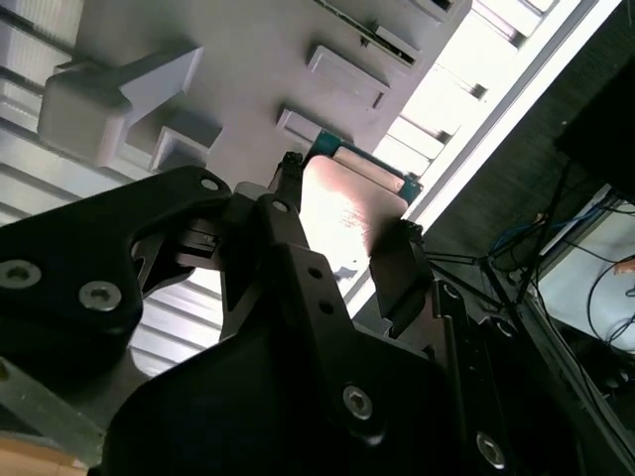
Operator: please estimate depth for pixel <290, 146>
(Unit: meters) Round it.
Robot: approx. 0.30 meters
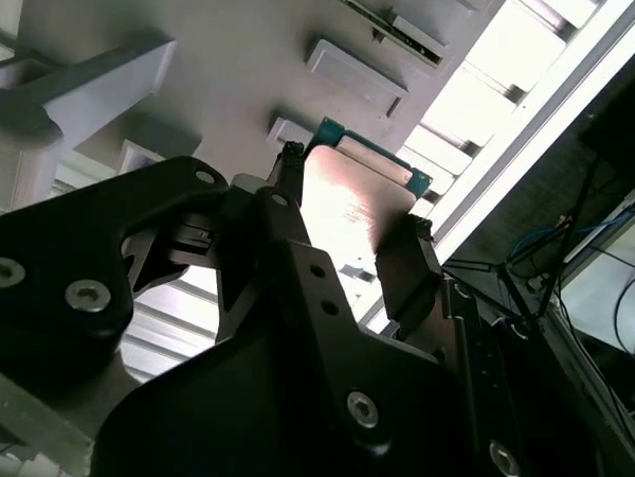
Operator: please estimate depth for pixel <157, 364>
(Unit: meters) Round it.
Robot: approx. 0.38 meters
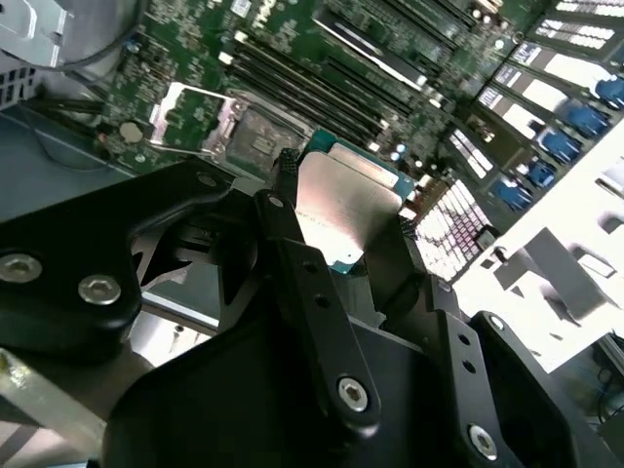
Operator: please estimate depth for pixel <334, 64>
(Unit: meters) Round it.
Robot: approx. 0.33 meters
